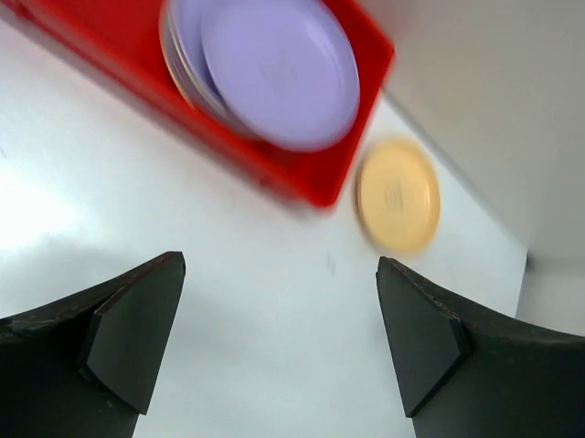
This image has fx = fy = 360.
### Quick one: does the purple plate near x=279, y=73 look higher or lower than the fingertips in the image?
Higher.

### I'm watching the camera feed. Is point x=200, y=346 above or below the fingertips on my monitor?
Below.

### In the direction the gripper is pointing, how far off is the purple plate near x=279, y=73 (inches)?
13.4 in forward.

